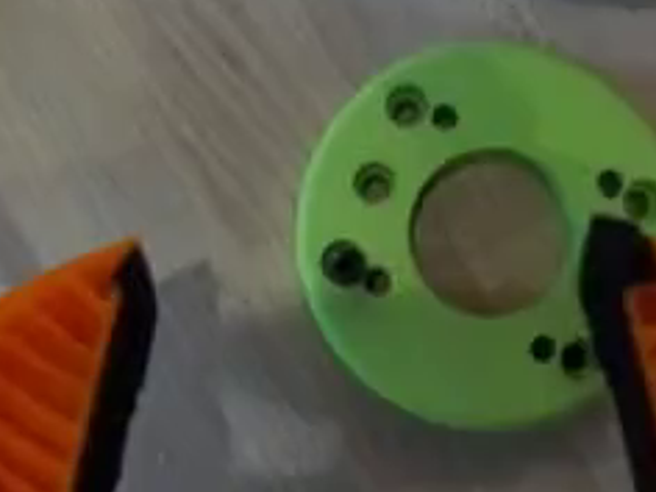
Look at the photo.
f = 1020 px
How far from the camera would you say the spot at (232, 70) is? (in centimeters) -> 25.3cm.
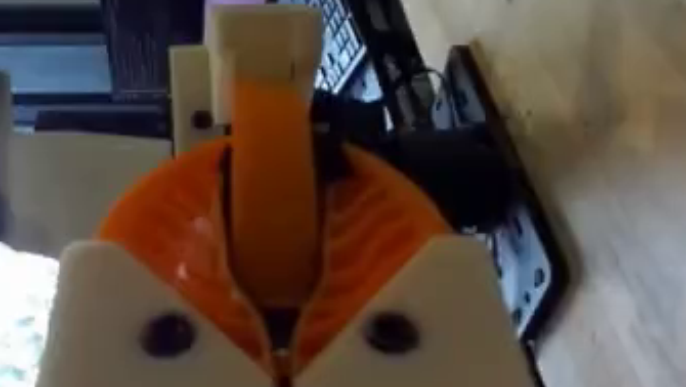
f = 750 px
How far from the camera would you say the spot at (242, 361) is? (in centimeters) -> 13.2cm.
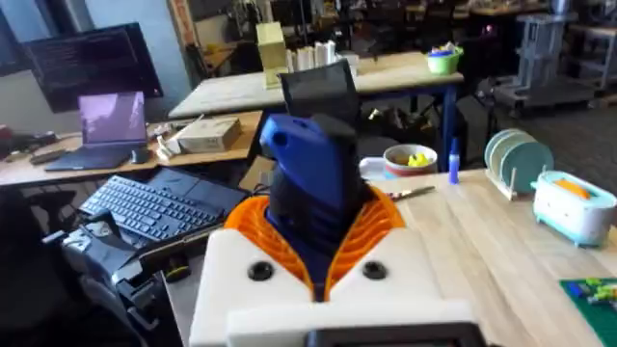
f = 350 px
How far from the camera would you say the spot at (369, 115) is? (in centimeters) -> 255.5cm.
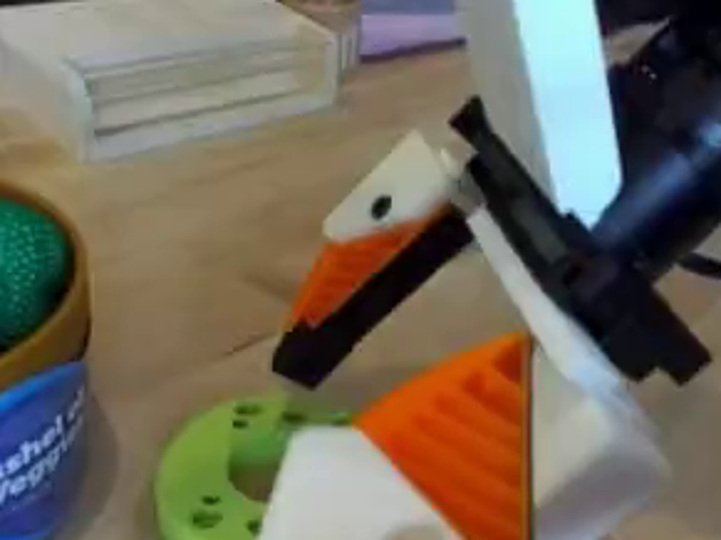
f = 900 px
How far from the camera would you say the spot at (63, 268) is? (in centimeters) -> 32.1cm.
